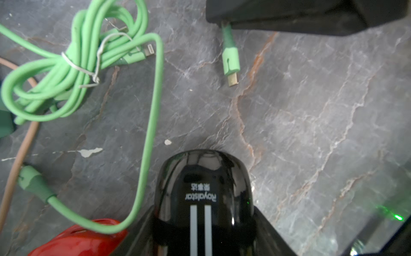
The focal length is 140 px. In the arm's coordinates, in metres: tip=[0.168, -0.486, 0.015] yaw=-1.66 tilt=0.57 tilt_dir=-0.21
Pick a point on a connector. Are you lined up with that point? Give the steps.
Connector: at (231, 64)
Where the gripper would land: (203, 205)
Gap right in the picture: about 0.016 m
Gap up in the picture: about 0.089 m
Picture right, in the arm's axes = (cos(yaw), sin(yaw)) = (cos(-1.66), sin(-1.66)) = (-0.089, -0.996)
Picture up, in the arm's axes = (-sin(yaw), cos(yaw)) = (0.996, -0.089)
Move = gap right * picture right + gap up * picture up = 0.016 * (-0.089, -0.996) + 0.089 * (0.996, -0.089) = (0.087, -0.024) m
Goal = tip + move = (0.168, -0.486) + (0.087, -0.024) = (0.255, -0.510) m
Distance to move = sqrt(0.087^2 + (-0.024)^2) = 0.090 m
Lined up (within 0.02 m)? 0.090 >= 0.02, so no
